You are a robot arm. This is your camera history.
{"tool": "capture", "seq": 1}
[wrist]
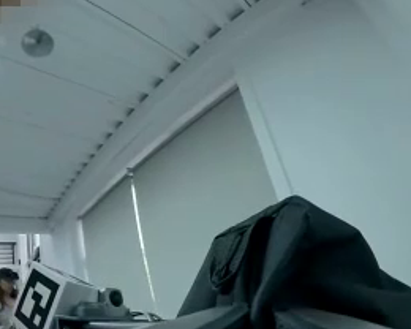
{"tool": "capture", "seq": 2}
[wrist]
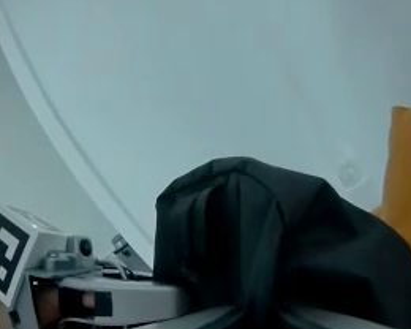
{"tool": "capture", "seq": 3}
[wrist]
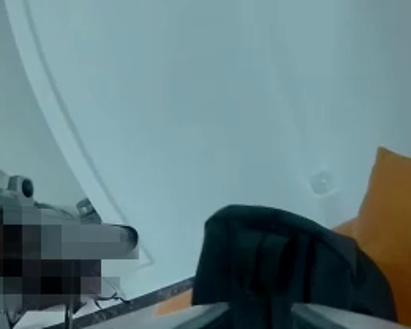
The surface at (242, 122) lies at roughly 96cm from the camera.
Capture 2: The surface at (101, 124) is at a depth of 104cm.
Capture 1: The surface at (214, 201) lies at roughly 182cm from the camera.
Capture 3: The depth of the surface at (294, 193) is 102cm.
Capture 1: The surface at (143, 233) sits 238cm from the camera.
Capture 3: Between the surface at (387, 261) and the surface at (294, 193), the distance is 82cm.
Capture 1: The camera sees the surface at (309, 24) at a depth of 137cm.
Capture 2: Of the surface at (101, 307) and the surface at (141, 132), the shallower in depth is the surface at (101, 307).
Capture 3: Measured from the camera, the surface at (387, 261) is 22cm away.
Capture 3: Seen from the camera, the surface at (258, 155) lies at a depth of 99cm.
